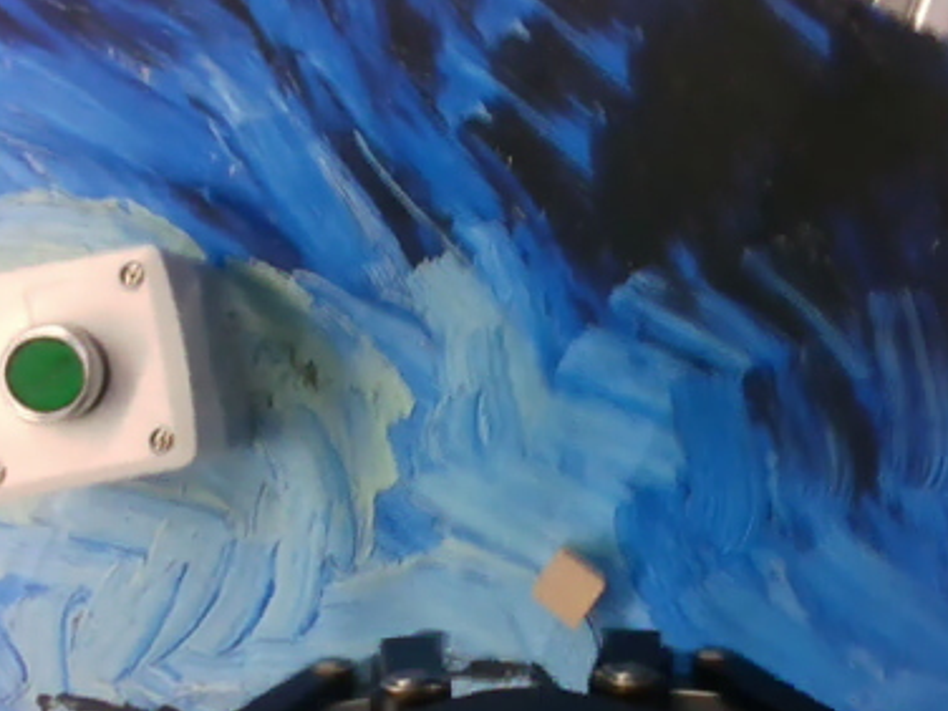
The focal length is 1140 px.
Prompt: If image x increased to the left instead, would the x of the green round button at [46, 361] minus the x of the tiny tan small block at [568, 588] be positive or negative?
Response: positive

Prompt: If the camera photo were rotated 180 degrees, which side of the tiny tan small block at [568, 588] would the green round button at [46, 361] appear on: left or right?
Response: right

